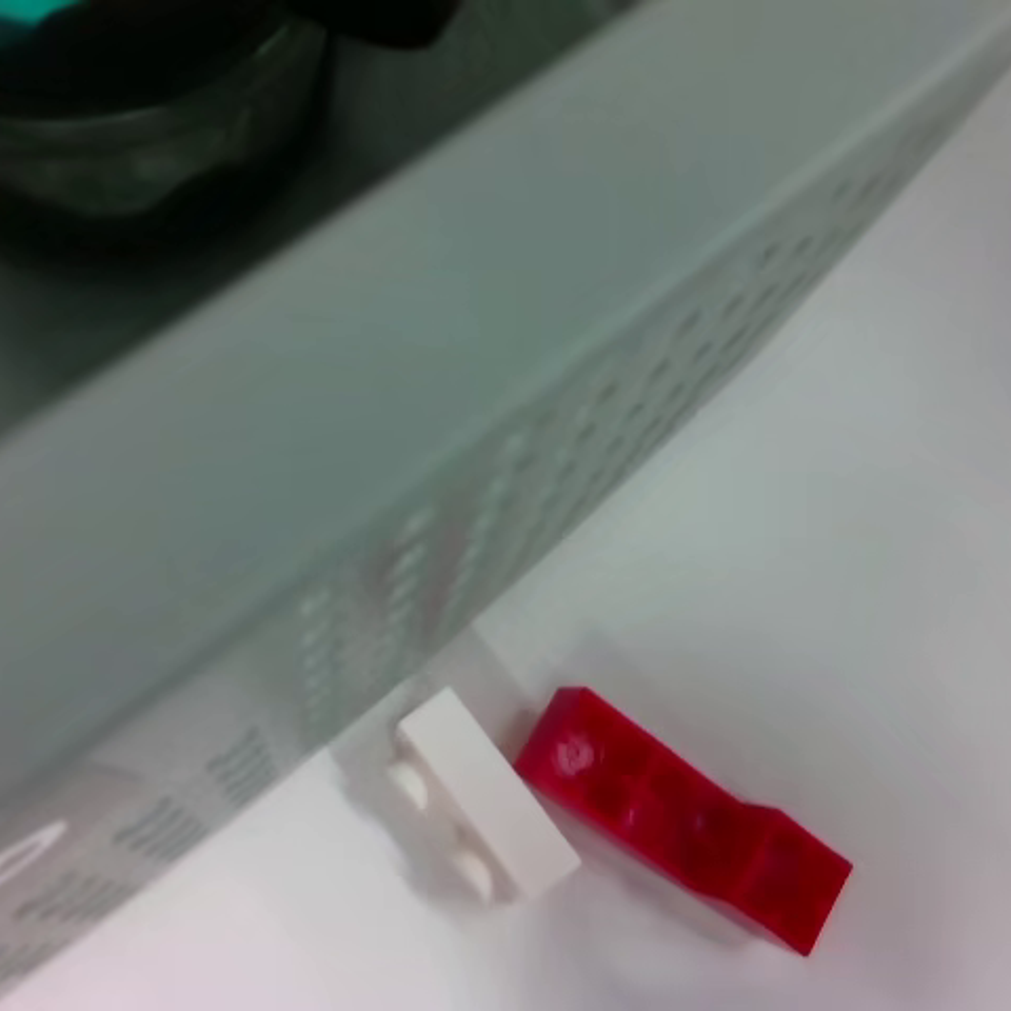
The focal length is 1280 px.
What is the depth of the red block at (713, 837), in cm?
17.8
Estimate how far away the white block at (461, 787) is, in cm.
17.5
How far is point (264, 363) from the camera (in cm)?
4.6
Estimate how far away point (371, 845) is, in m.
0.19
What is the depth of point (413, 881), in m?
0.19
